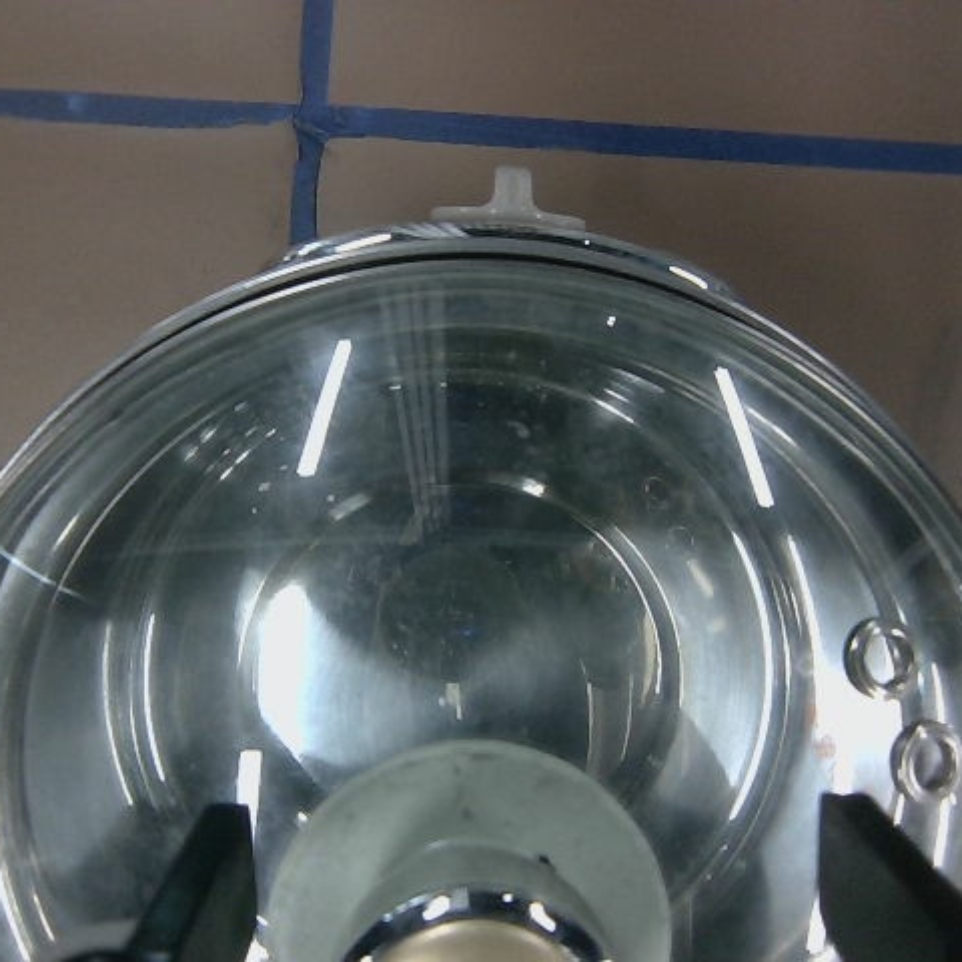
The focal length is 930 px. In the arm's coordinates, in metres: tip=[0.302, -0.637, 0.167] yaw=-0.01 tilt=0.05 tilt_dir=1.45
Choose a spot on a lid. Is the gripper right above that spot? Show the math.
Lid: at (357, 590)
Spot straight below the gripper: (531, 823)
Gap right in the image: about -0.038 m
Gap up in the image: about 0.028 m
Image right, in the arm's axes = (cos(yaw), sin(yaw)) = (cos(-0.01), sin(-0.01)) = (1.000, -0.010)
Image up, in the arm's axes = (-sin(yaw), cos(yaw)) = (0.010, 1.000)
Move = gap right * image right + gap up * image up = -0.038 * (1.000, -0.010) + 0.028 * (0.010, 1.000) = (-0.038, 0.028) m
Target = tip + move = (0.302, -0.637) + (-0.038, 0.028) = (0.264, -0.609) m
Length of the move = sqrt((-0.038)^2 + 0.028^2) = 0.047 m
Lined up (within 0.02 m)? 0.047 >= 0.02, so no
